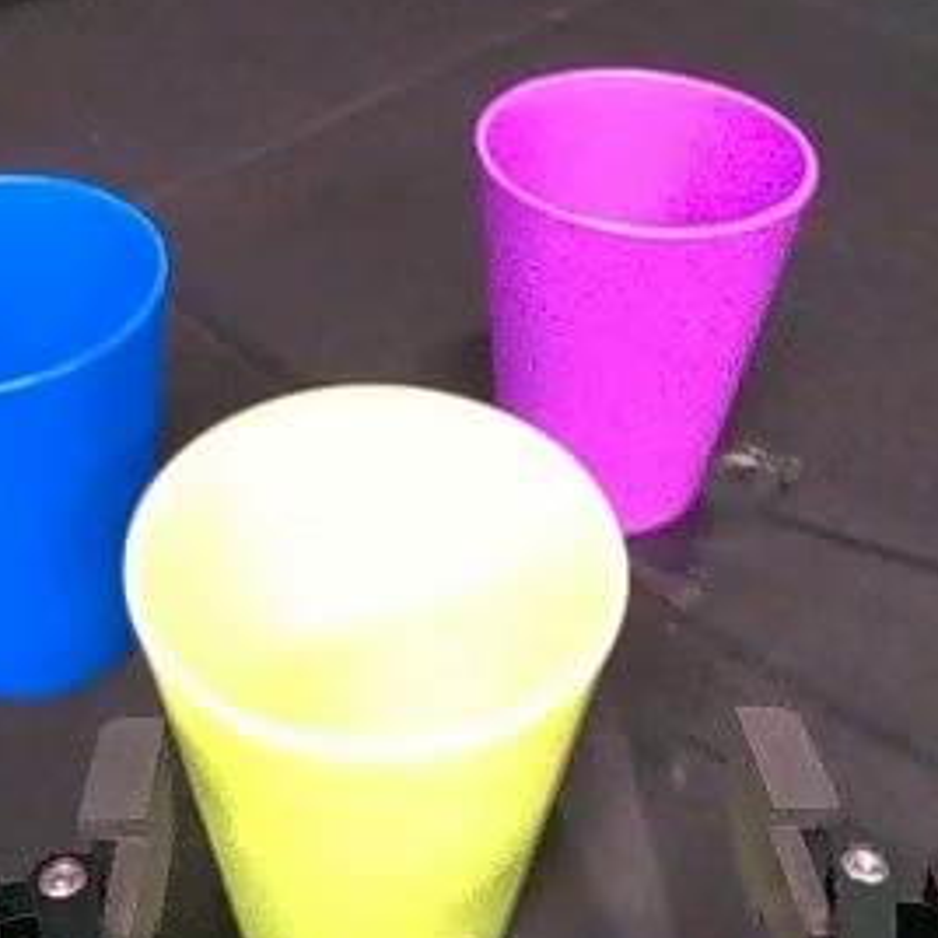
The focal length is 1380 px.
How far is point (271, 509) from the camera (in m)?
0.193
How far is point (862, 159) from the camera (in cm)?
42.0
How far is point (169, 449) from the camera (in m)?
0.314
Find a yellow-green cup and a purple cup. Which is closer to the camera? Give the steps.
Yellow-green cup: at (376, 579), depth: about 20.2 cm
Purple cup: at (649, 194), depth: about 30.2 cm
Depths: 20.2 < 30.2
Answer: yellow-green cup
